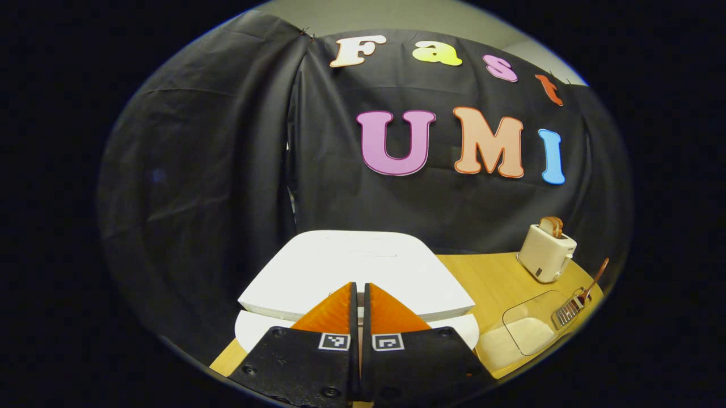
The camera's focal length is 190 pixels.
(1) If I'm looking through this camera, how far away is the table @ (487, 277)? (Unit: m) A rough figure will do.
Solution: 0.45 m.
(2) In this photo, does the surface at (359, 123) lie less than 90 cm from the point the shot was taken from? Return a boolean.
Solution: True
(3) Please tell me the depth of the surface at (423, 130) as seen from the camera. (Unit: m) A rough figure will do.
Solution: 0.63 m.
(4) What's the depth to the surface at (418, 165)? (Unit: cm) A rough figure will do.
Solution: 68 cm.
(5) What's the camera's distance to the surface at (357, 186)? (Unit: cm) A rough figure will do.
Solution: 76 cm.
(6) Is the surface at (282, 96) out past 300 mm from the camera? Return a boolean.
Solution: True
